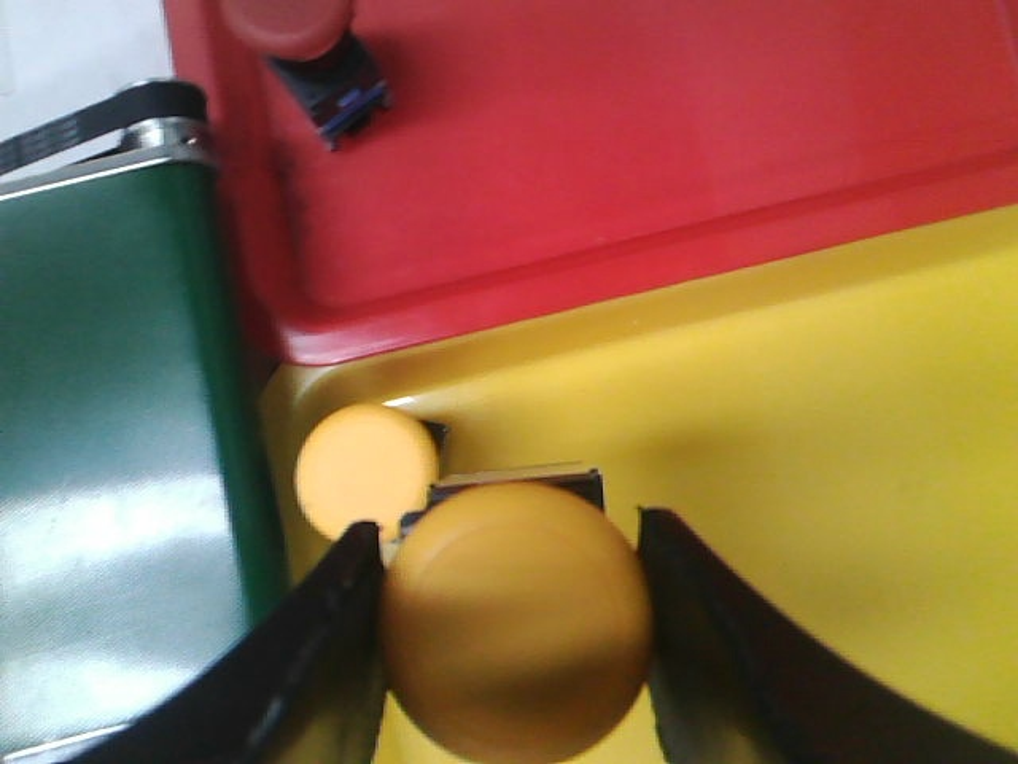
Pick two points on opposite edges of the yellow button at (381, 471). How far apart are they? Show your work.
True span ≈ 3.8 cm
Edges: (295, 471), (436, 471)
Span in the image = 436 − 295 = 141 px
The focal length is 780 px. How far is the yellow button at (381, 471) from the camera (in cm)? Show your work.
Distance from the camera = focal length × true span / span in the image = 780 × 3.8 / 141 = 21.0 cm
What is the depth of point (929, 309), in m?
0.295
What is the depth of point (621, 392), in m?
0.291
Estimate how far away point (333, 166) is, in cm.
29.6
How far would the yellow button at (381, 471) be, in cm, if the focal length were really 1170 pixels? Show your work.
Distance from the camera = focal length × true span / span in the image = 1170 × 3.8 / 141 = 31.5 cm
